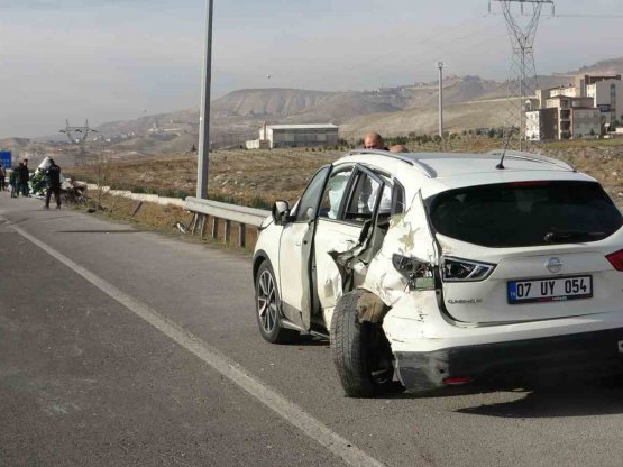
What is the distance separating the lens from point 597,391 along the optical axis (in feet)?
22.0

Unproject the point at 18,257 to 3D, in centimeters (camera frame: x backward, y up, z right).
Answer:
(-1682, -40, -489)

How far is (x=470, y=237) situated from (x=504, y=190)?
0.46m

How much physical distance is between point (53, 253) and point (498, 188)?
12.6m

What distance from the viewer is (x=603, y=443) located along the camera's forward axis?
18.0 feet

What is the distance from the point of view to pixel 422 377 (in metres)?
5.91

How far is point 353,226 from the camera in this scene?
7.16 m

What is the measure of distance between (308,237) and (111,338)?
2.39 metres

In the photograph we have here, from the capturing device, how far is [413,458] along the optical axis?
17.5ft

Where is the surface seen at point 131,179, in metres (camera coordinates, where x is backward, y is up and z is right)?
(-67.65, 3.66, -12.08)

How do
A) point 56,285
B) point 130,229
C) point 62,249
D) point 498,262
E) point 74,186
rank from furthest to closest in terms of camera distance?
point 74,186 → point 130,229 → point 62,249 → point 56,285 → point 498,262

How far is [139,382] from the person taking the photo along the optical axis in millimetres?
7314

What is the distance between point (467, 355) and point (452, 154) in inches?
82.6

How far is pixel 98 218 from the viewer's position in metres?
27.8

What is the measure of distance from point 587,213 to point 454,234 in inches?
35.3

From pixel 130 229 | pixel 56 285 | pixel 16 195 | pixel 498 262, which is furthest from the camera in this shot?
pixel 16 195

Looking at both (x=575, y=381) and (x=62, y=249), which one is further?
(x=62, y=249)

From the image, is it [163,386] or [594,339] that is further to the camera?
[163,386]

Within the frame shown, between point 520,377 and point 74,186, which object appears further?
point 74,186

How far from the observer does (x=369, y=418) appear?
6185 millimetres

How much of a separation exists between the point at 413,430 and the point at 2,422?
100.0 inches

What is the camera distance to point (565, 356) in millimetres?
5860

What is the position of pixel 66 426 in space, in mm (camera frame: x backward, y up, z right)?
(-6144, -1176, -1494)
